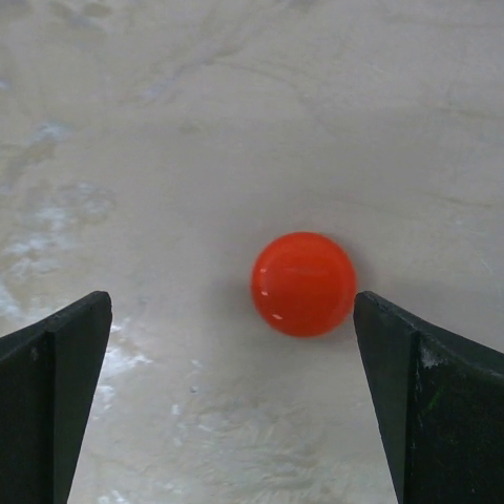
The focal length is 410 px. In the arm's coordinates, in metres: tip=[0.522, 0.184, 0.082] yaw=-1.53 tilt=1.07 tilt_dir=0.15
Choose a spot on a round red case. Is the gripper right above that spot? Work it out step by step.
Round red case: pixel (303, 282)
Going straight down, the gripper lands at: (251, 306)
Offset right in the image ≈ 0.024 m
Offset up in the image ≈ 0.010 m
Image right, in the arm's axes = (cos(yaw), sin(yaw)) = (cos(-1.53), sin(-1.53)) = (0.041, -0.999)
Image up, in the arm's axes = (-sin(yaw), cos(yaw)) = (0.999, 0.041)
Move = offset right * image right + offset up * image up = 0.024 * (0.041, -0.999) + 0.010 * (0.999, 0.041) = (0.011, -0.024) m
Target = tip + move = (0.522, 0.184) + (0.011, -0.024) = (0.533, 0.160) m
Length of the move = sqrt(0.011^2 + (-0.024)^2) = 0.026 m
Lined up (within 0.02 m)? 0.026 >= 0.02, so no
